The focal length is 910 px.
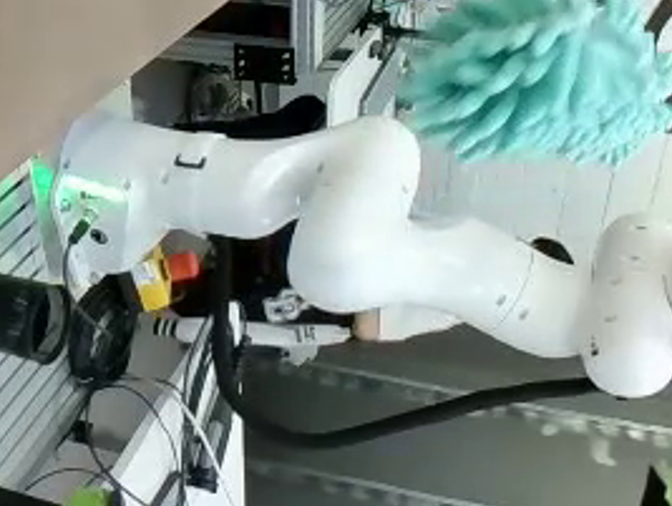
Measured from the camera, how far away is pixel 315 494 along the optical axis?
10.559ft

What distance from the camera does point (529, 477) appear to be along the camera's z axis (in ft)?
10.929

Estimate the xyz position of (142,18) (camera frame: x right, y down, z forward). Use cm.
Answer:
(-19.3, -23.5, 87.3)

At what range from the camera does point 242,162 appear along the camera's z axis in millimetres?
952

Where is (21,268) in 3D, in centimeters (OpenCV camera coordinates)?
(-34.4, 1.6, 95.3)

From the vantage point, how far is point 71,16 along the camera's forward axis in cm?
74.2

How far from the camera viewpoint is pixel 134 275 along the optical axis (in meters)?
1.069

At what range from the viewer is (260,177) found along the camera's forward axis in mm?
944

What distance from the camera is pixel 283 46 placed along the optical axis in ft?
6.673

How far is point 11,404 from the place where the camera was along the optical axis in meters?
0.984

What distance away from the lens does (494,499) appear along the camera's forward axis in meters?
3.231

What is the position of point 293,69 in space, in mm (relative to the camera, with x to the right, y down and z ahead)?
(-95, -415, 2016)
